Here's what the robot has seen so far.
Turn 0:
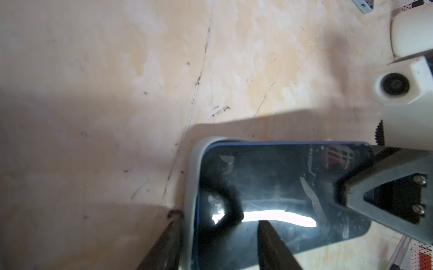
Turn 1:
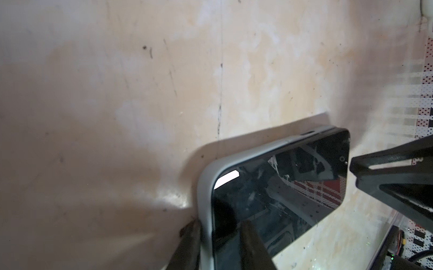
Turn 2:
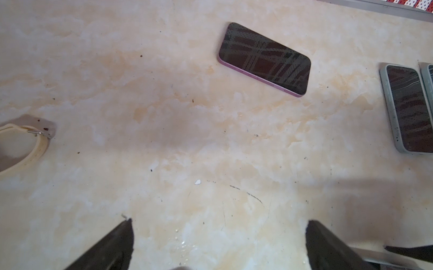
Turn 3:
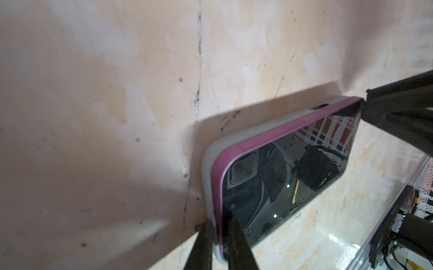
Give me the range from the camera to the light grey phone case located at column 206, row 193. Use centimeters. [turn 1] 8.9 centimetres
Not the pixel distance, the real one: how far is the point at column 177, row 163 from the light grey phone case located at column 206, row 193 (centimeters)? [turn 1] 1.9 centimetres
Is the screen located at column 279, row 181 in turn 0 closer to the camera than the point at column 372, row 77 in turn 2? Yes
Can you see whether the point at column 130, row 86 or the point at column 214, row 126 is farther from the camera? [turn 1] The point at column 214, row 126
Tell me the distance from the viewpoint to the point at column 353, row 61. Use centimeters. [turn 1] 18.3 centimetres
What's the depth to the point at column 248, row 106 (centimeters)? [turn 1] 10.8 centimetres
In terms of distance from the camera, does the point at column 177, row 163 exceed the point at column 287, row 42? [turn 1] No
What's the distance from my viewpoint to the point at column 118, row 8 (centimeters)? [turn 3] 6.0 centimetres
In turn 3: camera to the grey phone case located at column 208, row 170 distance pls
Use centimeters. 8.7 centimetres
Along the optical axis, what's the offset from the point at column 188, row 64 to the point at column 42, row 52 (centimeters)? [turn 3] -2.3 centimetres
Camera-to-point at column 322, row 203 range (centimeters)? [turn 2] 24.8 centimetres
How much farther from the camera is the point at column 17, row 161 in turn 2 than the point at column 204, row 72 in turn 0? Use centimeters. 9.0 centimetres
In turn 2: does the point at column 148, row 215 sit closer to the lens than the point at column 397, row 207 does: Yes
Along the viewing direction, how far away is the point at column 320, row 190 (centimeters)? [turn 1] 13.8 centimetres
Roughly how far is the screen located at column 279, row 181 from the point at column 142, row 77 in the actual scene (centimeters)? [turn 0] 9.7 centimetres
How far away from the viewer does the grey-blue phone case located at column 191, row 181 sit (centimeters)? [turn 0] 9.7 centimetres
